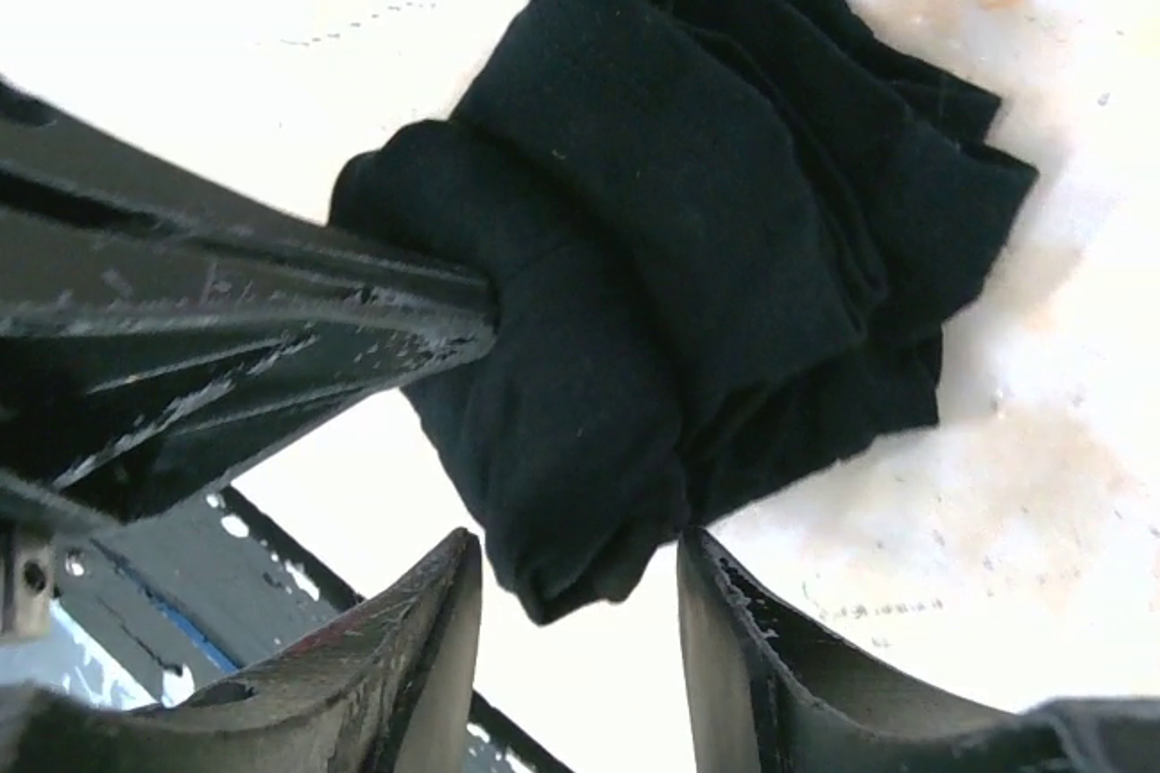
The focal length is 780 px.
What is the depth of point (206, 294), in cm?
11.0
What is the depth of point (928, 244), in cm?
12.1
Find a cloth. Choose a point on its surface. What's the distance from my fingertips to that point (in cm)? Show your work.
Where the fingertips would meet: at (581, 541), depth ≈ 14.9 cm
Cloth: at (715, 179), depth ≈ 12.1 cm
Ahead = object depth - fingertip depth = 12.1 - 14.9 = -2.8 cm
Right of the fingertips ≈ 2.2 cm
Down from the fingertips ≈ -6.0 cm
Total distance = sqrt(ahead^2 + right^2 + down^2) = sqrt((-2.8)^2 + 2.2^2 + (-6.0)^2) = 7.0 cm
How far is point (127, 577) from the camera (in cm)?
29.3
